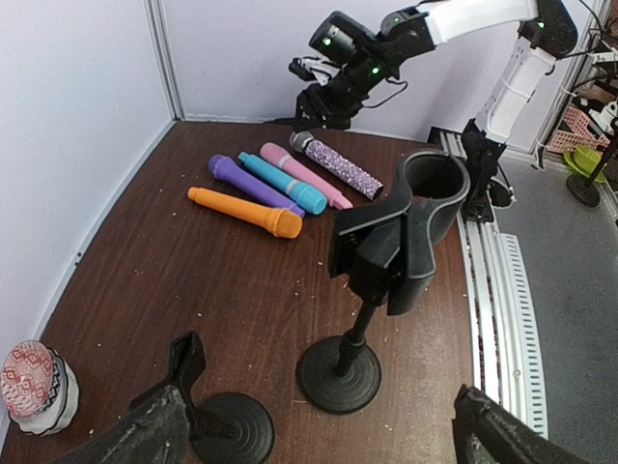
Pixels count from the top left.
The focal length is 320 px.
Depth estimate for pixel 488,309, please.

Roughly 47.3cm from the viewpoint.

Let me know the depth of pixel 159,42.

65.0cm or so.

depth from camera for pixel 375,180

Roughly 60.1cm.

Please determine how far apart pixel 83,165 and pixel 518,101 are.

My estimate is 81.7cm.

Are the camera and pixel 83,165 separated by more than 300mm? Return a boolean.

True

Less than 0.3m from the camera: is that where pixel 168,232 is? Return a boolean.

False

